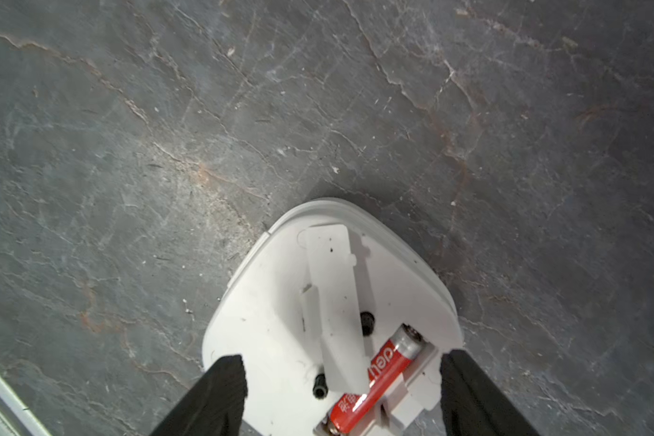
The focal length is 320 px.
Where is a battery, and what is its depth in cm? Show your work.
Position in the image: (403, 346)
Edges: (329, 432), (416, 331)
Size in pixels = sqrt((416 - 329)^2 + (432 - 331)^2) = 133 px
Physical size ≈ 5.5 cm
Distance from the camera = focal length * physical size / size in pixels = 320 * 5.5 / 133 = 13.2 cm
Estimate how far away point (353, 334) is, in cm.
11.5
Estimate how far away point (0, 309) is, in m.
0.18
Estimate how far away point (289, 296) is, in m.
0.12
